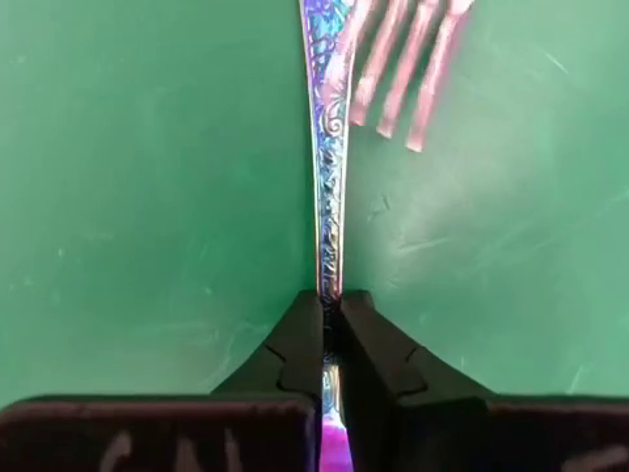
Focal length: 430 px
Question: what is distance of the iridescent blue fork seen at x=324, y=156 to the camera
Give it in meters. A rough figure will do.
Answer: Close to 0.09m.

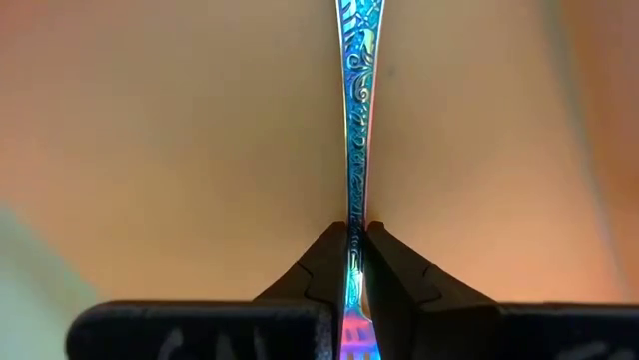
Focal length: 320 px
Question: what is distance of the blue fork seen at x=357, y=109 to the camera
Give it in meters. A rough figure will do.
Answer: Close to 0.09m.

